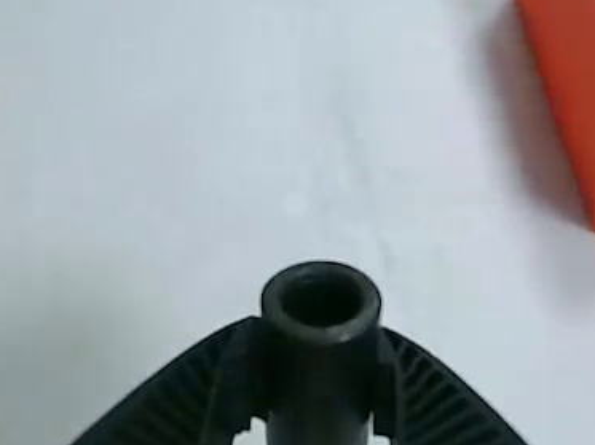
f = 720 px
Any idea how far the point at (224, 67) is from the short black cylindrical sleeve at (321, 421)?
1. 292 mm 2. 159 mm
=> 2
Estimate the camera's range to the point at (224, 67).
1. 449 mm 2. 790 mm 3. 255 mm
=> 3
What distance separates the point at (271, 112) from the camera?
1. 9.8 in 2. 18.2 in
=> 1
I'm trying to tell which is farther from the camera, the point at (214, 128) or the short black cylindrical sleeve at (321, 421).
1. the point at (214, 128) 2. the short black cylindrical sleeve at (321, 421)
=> 1
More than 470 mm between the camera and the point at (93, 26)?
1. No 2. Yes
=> 1
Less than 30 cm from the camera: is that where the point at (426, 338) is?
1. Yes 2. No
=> 1
